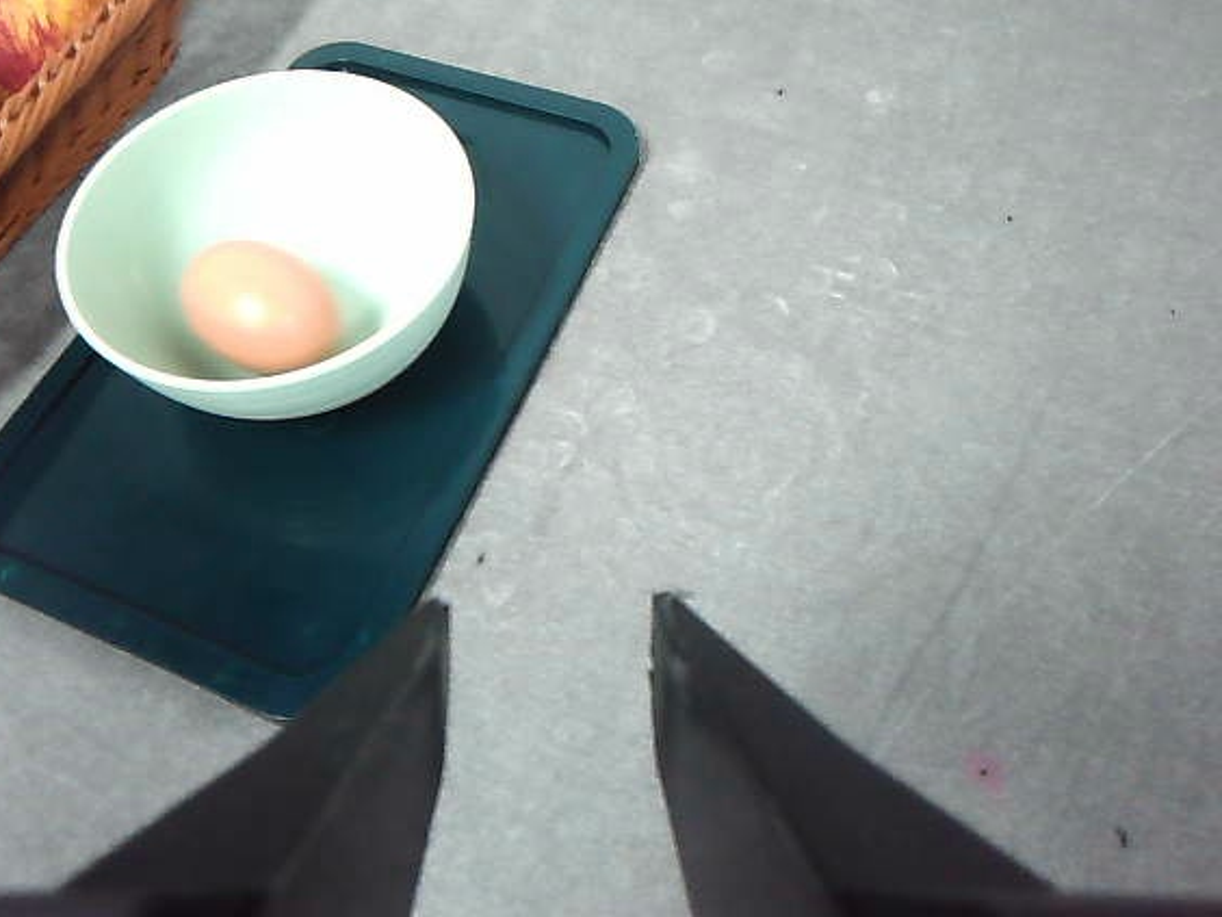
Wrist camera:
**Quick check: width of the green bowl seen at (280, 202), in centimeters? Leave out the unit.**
12.6

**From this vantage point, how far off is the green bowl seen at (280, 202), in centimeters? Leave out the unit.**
36.4

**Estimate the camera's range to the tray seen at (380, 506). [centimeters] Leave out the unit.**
32.5

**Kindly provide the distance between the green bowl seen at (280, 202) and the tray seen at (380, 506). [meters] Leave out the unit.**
0.123

